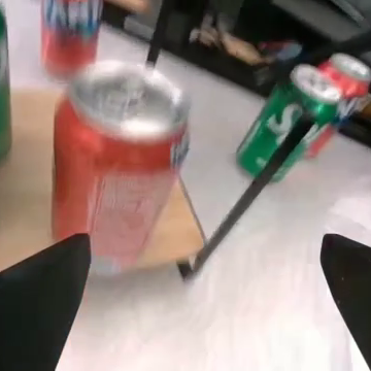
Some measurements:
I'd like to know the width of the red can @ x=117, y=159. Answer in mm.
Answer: I'd put it at 59 mm.
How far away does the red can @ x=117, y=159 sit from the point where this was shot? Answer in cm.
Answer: I'd say 13.8 cm.
